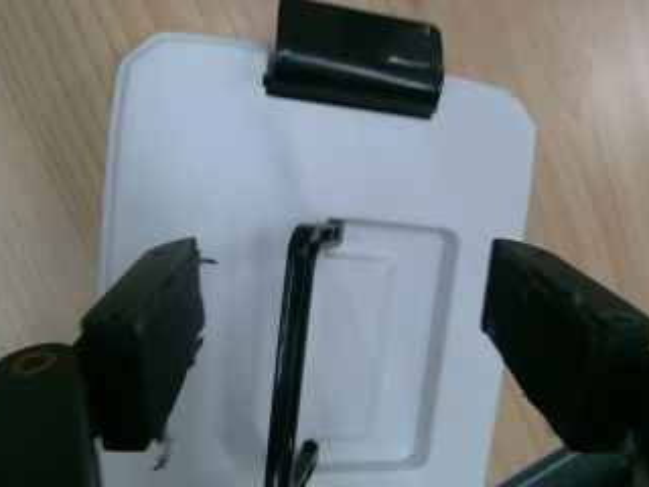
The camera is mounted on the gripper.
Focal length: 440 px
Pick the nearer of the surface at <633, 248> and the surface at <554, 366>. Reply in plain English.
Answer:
The nearer one is the surface at <554, 366>.
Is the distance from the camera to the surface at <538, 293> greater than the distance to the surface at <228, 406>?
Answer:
no
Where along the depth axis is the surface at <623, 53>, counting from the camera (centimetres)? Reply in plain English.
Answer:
Depth: 23.1 cm.
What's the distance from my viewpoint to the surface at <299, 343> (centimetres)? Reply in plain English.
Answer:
Roughly 14.4 cm from the viewpoint.
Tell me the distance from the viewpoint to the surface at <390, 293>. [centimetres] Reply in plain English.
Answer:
It's roughly 19.3 cm from the lens.
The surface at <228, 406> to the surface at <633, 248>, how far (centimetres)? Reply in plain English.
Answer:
23.0 cm
